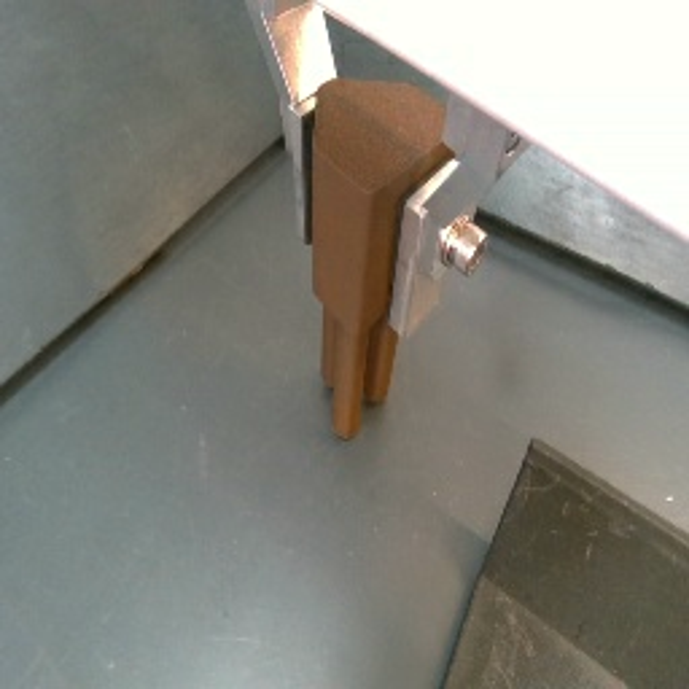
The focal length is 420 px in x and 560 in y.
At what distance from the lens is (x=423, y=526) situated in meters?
0.165

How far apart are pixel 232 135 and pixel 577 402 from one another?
9.12 inches

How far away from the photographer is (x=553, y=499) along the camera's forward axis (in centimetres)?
13.7

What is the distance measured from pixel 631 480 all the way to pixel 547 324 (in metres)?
0.068

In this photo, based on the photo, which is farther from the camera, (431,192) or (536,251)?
(536,251)

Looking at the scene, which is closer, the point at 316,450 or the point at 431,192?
the point at 431,192

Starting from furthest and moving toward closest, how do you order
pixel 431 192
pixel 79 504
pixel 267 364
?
pixel 267 364, pixel 79 504, pixel 431 192

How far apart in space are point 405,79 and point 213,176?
0.427ft

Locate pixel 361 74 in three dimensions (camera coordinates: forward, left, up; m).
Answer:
(0.279, -0.017, 0.136)

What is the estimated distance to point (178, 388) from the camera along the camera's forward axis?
0.655 ft

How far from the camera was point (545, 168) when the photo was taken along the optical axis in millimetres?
234

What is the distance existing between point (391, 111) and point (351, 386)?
7.7 centimetres

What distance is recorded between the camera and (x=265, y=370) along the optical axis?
205 millimetres

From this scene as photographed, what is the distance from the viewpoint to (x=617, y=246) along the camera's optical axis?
0.218 m

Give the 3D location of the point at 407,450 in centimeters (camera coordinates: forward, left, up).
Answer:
(18.2, -3.1, -3.3)

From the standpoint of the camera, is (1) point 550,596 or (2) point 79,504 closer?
(1) point 550,596

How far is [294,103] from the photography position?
5.23 inches

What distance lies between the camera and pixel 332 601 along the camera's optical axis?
151 mm

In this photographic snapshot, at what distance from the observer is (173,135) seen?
0.249 meters

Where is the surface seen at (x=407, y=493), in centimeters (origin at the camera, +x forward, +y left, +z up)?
(17.2, -2.9, -4.5)

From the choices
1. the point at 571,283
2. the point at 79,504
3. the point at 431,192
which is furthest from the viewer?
the point at 571,283

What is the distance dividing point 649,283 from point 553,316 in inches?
1.90

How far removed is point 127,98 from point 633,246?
27.9 cm
